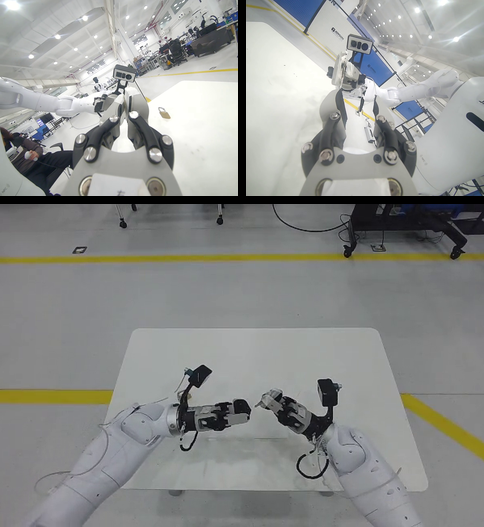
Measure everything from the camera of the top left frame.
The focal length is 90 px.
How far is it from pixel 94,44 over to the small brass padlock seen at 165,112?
5.98 metres.
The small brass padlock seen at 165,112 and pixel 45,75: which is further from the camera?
Pixel 45,75.
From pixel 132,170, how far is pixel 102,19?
5.44 metres.
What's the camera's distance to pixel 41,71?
4.55 metres.
